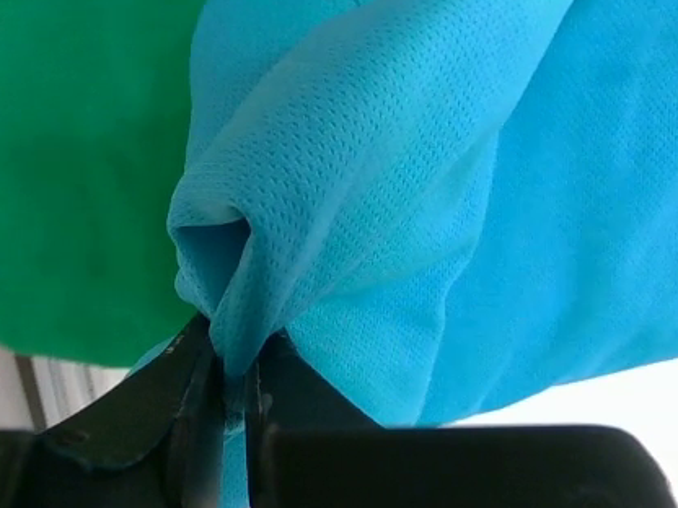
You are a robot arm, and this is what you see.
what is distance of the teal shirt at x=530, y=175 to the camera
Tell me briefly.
Somewhere near 0.196 meters.
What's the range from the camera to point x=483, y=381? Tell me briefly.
0.211 meters.
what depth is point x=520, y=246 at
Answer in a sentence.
It's 0.201 meters away.
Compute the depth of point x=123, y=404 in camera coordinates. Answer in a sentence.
The depth is 0.083 meters.
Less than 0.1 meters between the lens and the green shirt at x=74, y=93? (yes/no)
No
